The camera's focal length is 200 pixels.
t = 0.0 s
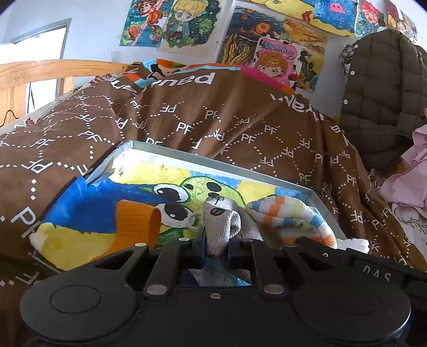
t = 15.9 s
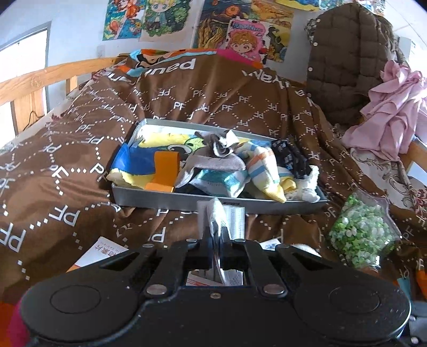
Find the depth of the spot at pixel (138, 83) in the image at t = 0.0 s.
About 60.9 cm
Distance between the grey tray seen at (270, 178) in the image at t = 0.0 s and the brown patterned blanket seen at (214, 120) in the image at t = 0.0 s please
About 17.0 cm
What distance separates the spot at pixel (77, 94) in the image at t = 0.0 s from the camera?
About 36.6 cm
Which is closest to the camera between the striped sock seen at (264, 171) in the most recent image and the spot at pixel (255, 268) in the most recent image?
The spot at pixel (255, 268) in the most recent image
